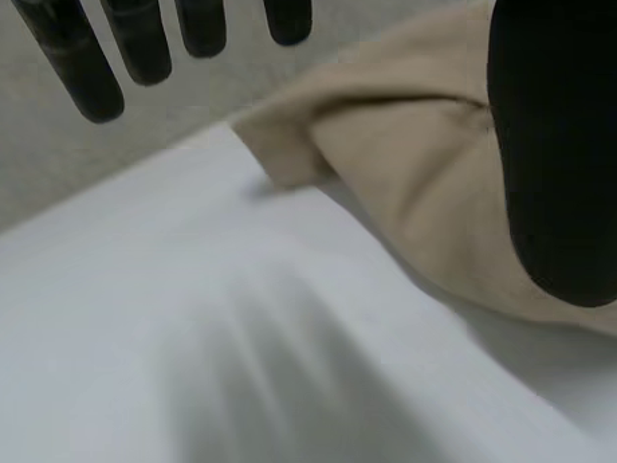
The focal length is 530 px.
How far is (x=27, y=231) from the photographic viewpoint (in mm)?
630

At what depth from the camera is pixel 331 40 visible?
2.450 ft

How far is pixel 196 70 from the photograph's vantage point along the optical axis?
0.692 m

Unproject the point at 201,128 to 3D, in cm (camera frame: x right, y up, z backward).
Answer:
(-14.7, 14.3, -71.9)

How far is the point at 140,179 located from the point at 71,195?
0.383 ft

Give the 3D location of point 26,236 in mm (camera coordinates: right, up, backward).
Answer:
(-334, -6, -611)

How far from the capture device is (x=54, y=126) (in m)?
0.653

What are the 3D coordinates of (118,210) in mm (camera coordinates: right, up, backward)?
(-207, 24, -568)

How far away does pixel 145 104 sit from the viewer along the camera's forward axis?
684 millimetres

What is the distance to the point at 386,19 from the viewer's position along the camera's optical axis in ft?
2.512

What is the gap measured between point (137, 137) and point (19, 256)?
0.221 m

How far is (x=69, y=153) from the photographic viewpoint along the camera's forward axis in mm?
670

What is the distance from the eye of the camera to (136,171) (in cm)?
67.7

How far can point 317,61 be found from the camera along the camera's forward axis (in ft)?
2.455

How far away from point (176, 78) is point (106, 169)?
15.3cm

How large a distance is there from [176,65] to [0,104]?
0.715 ft
